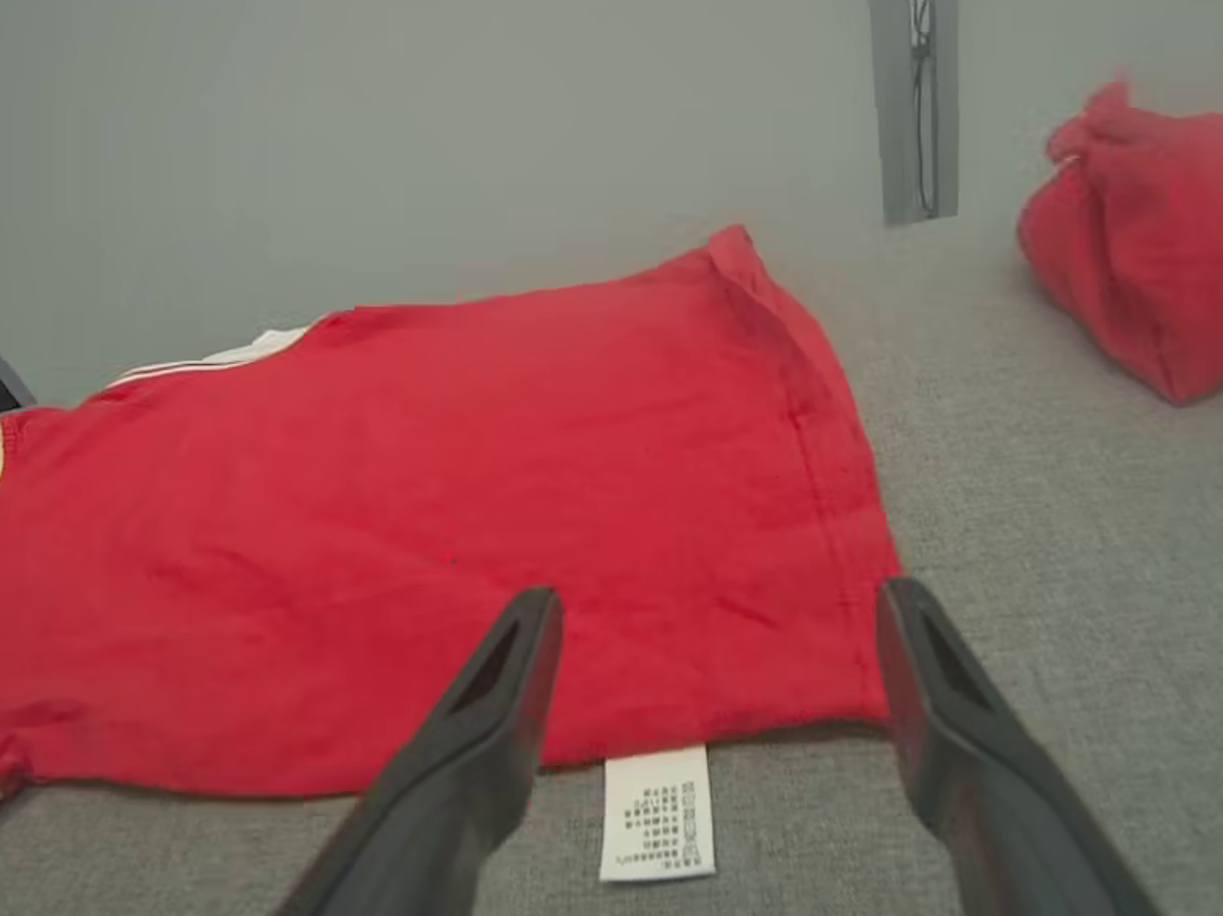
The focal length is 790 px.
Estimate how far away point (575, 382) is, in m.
0.333
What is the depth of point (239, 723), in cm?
21.1
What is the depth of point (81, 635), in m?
0.258
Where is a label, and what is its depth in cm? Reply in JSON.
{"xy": [657, 810], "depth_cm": 17.9}
